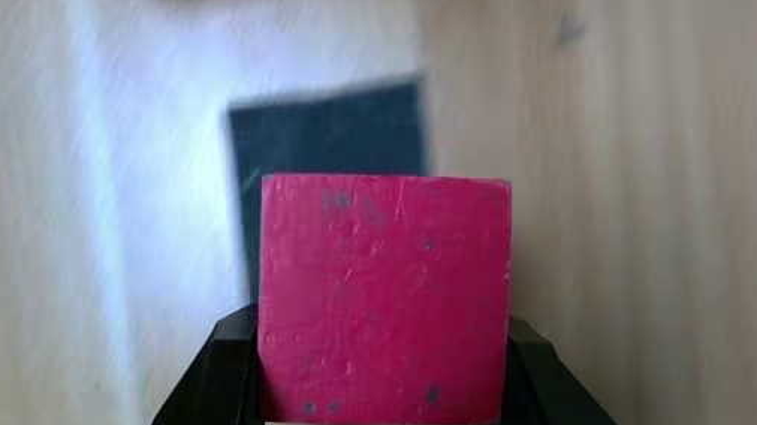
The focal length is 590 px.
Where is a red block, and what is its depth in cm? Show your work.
Pixel: (385, 301)
Opposite edges: (380, 424), (386, 175)
Size in the image = sqrt((386 - 380)^2 + (424 - 175)^2) = 249 px
Real size: about 4.2 cm
Depth = focal length * real size / size in the image = 590 * 4.2 / 249 = 10.0 cm
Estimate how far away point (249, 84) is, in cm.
15.5
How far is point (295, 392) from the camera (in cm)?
10.2
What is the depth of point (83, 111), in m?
0.161
